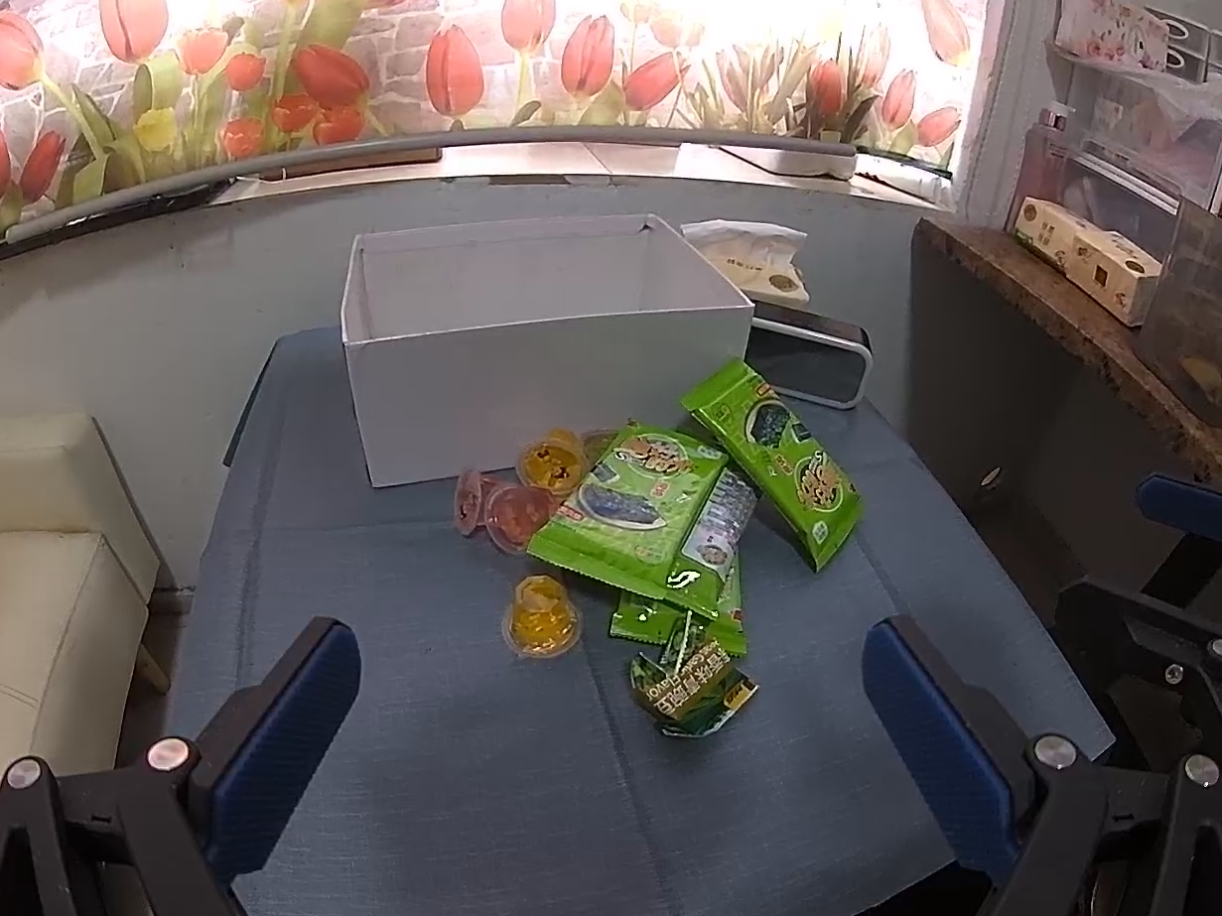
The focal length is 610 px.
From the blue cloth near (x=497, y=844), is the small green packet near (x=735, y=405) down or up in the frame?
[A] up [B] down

A

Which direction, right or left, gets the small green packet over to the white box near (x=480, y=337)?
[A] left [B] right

A

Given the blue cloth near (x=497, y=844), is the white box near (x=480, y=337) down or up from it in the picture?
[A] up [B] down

A

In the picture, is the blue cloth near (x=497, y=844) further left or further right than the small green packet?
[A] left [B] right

A

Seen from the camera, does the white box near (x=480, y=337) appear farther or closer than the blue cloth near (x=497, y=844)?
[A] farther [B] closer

A

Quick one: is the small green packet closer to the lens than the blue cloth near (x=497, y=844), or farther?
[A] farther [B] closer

A

